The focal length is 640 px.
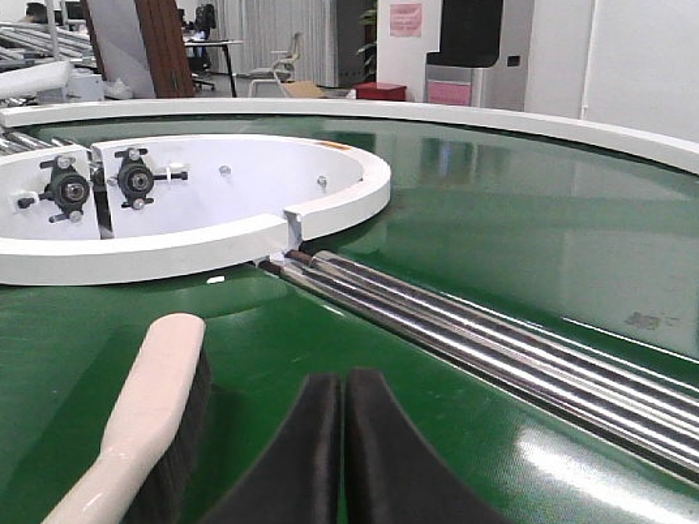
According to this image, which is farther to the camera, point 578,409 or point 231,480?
point 578,409

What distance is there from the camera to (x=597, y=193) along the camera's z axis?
3.089 feet

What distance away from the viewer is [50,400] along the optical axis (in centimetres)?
44.5

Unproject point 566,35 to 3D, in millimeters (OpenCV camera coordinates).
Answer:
(1152, -1203, 3445)

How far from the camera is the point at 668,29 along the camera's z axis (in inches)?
123.26

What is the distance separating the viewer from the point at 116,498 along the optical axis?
0.262m

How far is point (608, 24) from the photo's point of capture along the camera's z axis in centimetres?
329.9

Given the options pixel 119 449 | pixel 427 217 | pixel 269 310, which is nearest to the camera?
pixel 119 449

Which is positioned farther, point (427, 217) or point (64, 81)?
point (64, 81)

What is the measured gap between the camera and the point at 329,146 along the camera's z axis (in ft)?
3.528

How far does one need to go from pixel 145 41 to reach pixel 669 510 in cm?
195.9

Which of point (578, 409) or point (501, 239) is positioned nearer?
point (578, 409)

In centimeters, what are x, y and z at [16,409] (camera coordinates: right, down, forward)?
(-22.5, 10.0, 43.5)

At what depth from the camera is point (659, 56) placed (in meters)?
3.190

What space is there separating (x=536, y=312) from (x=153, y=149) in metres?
0.779

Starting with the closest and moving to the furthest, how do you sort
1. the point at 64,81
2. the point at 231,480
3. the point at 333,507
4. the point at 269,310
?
1. the point at 333,507
2. the point at 231,480
3. the point at 269,310
4. the point at 64,81

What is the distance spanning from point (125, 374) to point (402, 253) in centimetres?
34.4

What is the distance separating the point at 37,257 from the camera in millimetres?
603

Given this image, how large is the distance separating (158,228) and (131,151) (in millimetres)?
145

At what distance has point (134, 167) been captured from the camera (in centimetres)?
108.8

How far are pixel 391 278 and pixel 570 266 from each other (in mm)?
191

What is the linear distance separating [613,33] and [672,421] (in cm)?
334.0

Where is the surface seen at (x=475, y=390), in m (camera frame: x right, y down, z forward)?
(0.089, 0.091, 0.456)
